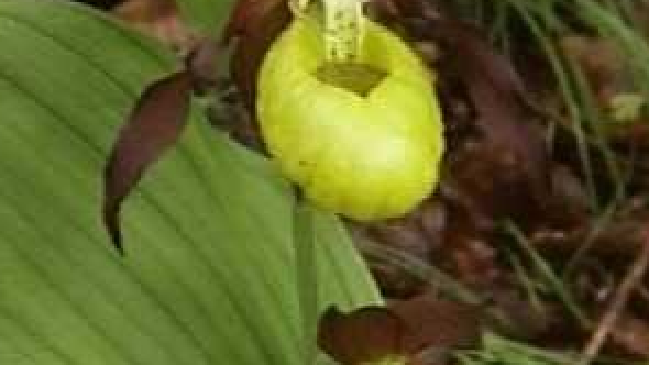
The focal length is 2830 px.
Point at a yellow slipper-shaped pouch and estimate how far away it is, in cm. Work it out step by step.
Pixel: (350, 122)
Opposite edges: (278, 36), (423, 198)
Size in pixels = √((423 − 278)² + (198 − 36)²) = 217 px
True size ≈ 3.2 cm
Depth = focal length × true size ÷ size in pixels = 2830 × 3.2 ÷ 217 = 41.7 cm
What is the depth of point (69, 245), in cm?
46.5
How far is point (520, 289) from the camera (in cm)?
69.4
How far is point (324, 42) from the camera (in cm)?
42.5
